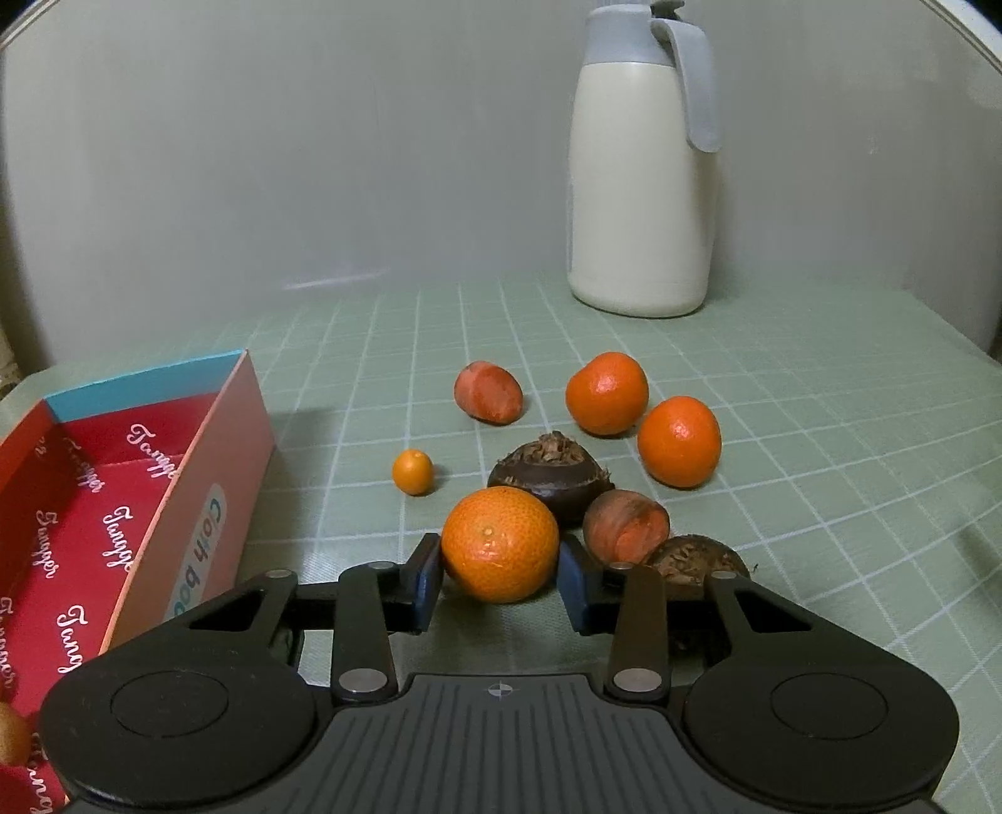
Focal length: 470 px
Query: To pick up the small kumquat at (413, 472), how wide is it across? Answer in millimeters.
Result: 19 millimeters
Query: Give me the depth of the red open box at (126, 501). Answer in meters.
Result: 0.196 meters
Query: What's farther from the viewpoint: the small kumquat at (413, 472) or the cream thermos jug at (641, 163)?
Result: the cream thermos jug
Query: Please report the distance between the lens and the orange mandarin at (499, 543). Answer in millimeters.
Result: 132 millimeters
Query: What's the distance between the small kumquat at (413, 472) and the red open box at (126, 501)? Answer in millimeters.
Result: 170 millimeters
